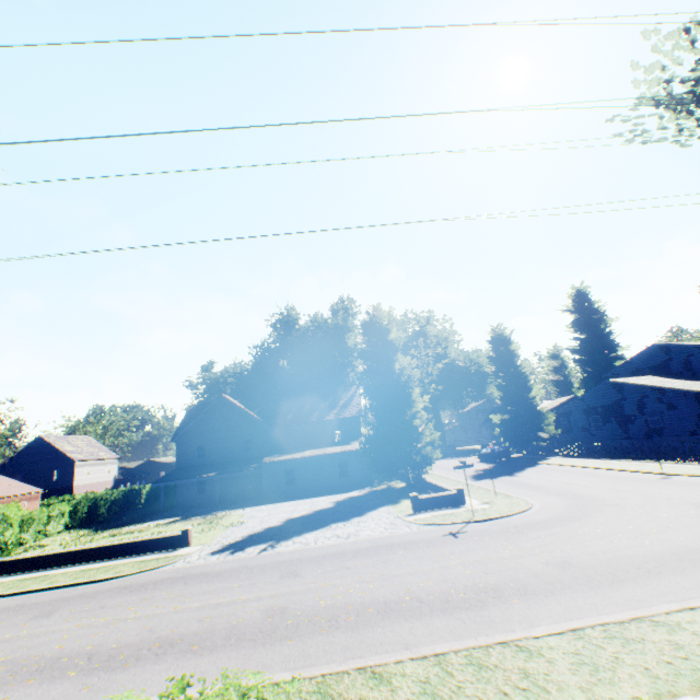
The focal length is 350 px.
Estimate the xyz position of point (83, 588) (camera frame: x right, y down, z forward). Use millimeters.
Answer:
(-10374, 9309, 13633)

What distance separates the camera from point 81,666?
313 inches

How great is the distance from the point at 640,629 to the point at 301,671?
250 inches

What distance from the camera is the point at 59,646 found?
903 centimetres

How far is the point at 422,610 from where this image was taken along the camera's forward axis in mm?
8352

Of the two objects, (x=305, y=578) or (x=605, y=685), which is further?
(x=305, y=578)

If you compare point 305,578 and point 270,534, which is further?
point 270,534

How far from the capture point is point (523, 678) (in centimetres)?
557

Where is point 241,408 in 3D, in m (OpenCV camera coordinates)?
(-12.12, 6.52, 38.97)

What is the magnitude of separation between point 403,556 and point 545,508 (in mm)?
8083

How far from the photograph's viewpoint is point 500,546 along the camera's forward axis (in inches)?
471

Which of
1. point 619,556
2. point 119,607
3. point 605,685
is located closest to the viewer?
point 605,685

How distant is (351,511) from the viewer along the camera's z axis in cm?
2175

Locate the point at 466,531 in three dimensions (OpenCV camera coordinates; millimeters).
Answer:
(4735, 7358, 14227)

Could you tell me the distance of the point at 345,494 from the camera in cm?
2912

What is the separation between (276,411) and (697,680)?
38.8 meters

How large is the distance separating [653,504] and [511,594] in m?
10.2

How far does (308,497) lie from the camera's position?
101 feet

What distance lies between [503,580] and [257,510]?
22.2 metres

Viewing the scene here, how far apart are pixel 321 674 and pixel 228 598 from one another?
5604 millimetres

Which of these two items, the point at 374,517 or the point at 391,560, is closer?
the point at 391,560

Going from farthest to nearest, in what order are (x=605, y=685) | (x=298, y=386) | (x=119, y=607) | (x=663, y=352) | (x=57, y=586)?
(x=298, y=386) > (x=663, y=352) > (x=57, y=586) > (x=119, y=607) > (x=605, y=685)

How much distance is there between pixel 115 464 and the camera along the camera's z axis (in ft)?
197
